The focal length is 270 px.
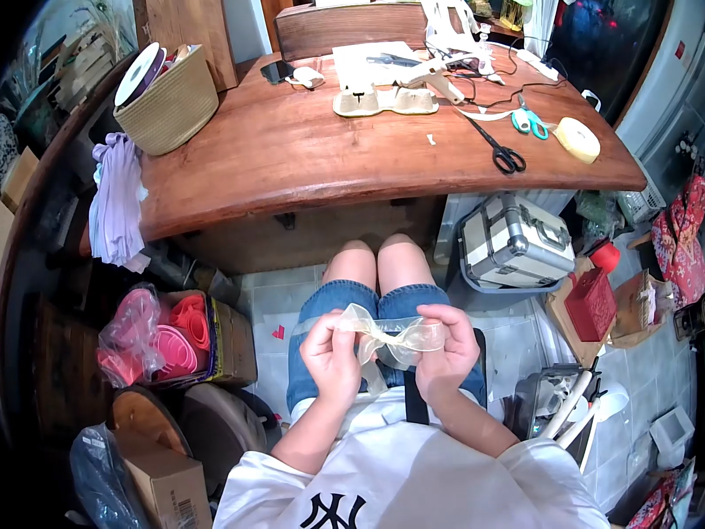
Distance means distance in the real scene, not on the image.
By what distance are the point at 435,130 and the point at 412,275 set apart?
0.30 meters

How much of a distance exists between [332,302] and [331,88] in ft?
1.61

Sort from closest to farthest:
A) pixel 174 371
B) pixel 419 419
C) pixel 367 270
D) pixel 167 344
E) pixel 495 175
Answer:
pixel 419 419, pixel 495 175, pixel 367 270, pixel 174 371, pixel 167 344

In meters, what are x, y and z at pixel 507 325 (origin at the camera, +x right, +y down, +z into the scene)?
(0.665, 0.276, 1.029)

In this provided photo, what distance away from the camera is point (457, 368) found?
247 mm

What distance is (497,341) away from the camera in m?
1.00

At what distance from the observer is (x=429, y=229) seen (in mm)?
968

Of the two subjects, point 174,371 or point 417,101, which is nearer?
point 417,101

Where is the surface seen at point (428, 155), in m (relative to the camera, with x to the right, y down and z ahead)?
(0.128, -0.186, 0.427)

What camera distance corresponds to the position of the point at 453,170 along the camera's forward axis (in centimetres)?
41.2

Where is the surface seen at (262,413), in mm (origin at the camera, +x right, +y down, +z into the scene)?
(-368, 589, 926)

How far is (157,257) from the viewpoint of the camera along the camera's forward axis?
93.8 centimetres

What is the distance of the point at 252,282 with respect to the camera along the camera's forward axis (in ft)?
3.96

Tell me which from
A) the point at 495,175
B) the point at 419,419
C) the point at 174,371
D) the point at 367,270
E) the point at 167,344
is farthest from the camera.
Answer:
the point at 167,344

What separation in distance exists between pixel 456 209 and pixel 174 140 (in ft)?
2.76

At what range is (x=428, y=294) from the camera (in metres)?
0.54

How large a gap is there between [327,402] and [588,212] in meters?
0.89

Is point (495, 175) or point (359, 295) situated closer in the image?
point (495, 175)

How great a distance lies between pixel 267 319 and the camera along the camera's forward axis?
44.31 inches

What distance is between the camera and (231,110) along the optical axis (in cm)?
57.9

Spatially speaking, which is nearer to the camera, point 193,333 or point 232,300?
point 193,333

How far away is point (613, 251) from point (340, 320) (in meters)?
1.45

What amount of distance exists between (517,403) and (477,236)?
2.313 ft
